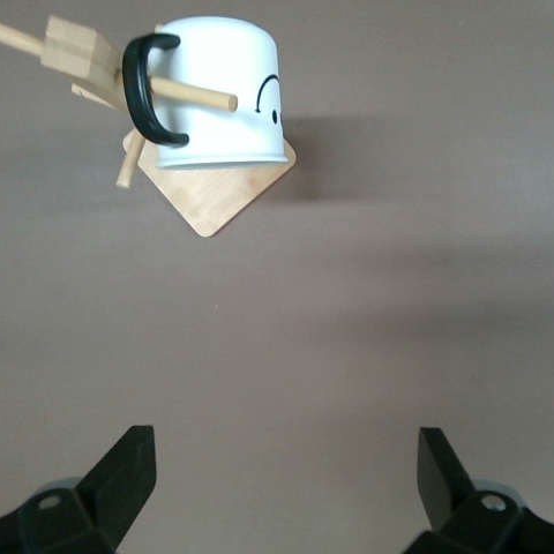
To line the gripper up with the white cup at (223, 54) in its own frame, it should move 4.5 cm left and 18.9 cm up.
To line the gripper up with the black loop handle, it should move 8.9 cm left and 16.7 cm up.
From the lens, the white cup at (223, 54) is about 26.6 cm away.
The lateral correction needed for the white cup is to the left.
